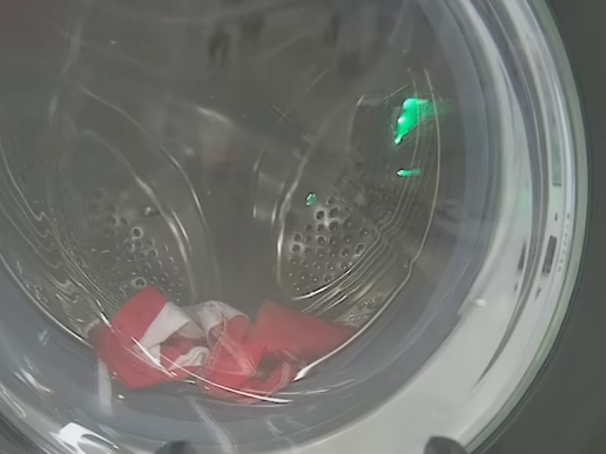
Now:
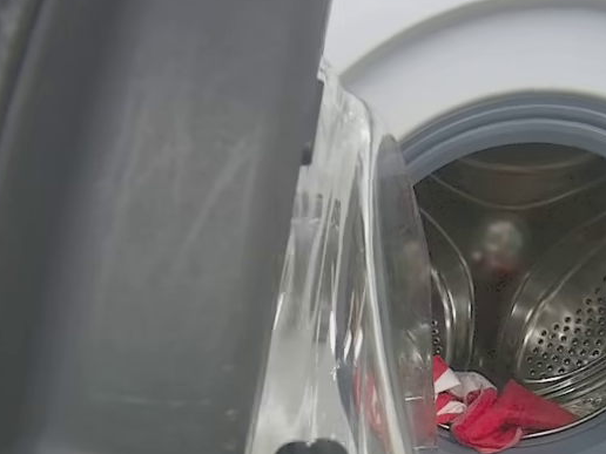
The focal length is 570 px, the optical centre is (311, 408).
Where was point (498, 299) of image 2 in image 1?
[231, 203]
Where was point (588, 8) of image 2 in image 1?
out of view
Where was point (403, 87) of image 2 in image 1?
out of view
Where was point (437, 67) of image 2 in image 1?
out of view
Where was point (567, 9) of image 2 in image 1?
out of view
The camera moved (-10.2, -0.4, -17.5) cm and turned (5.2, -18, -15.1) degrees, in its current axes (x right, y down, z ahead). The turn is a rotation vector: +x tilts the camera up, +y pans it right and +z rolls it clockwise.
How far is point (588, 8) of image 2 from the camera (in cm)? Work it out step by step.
In image 1: out of view, so can't triangulate
Depth ≈ 38.1 cm
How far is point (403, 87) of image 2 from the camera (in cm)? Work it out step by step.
In image 1: out of view, so can't triangulate
Depth ≈ 43.5 cm
